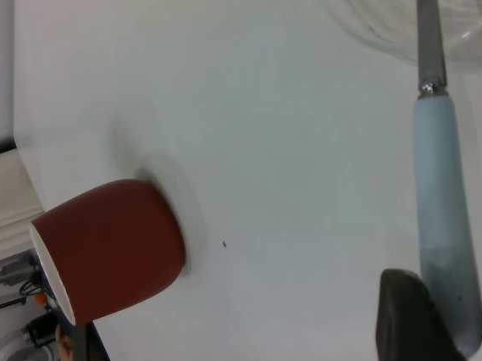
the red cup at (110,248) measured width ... 10.9 cm
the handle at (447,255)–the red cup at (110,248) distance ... 27.0 cm
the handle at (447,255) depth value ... 11.8 cm
